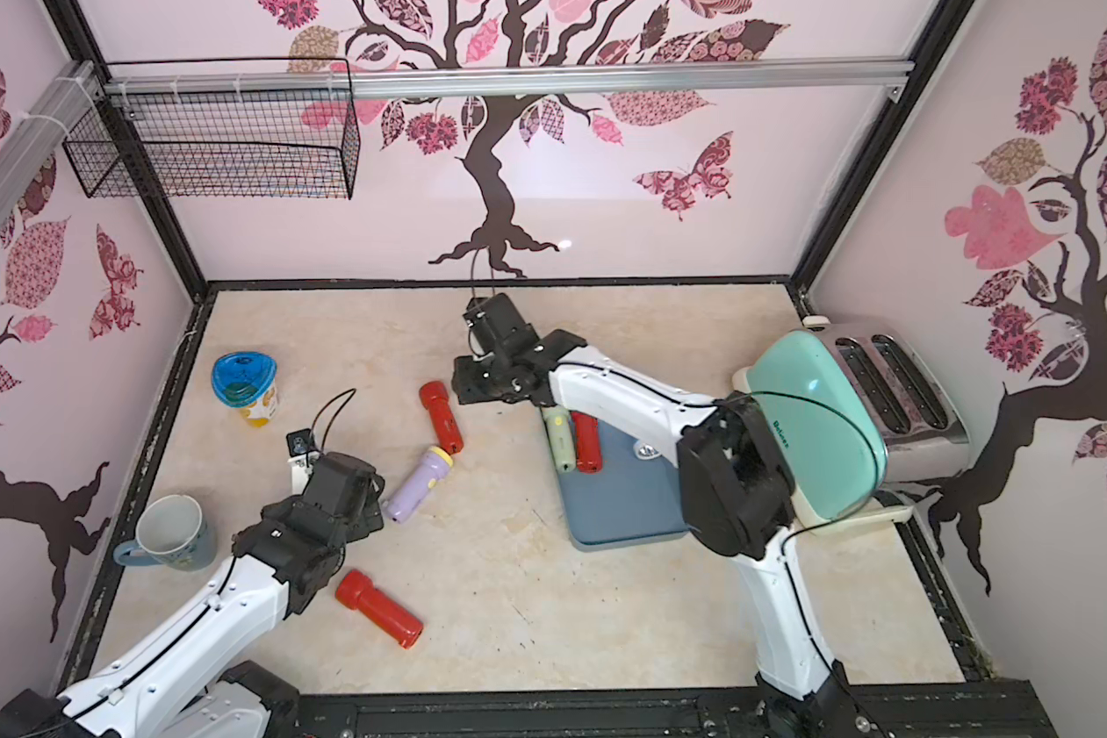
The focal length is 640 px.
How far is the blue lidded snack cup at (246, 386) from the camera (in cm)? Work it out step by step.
Opposite edges: (246, 348), (246, 425)
Actual span ≈ 12.0 cm
Span in the image = 425 − 348 = 77 px
Distance from the camera = focal length × actual span / span in the image = 640 × 12.0 / 77 = 99.7 cm
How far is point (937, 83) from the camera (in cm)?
93.2
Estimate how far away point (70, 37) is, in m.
0.864
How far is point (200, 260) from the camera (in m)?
1.224
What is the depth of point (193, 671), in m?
0.484
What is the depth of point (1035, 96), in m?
0.767
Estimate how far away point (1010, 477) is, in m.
0.809
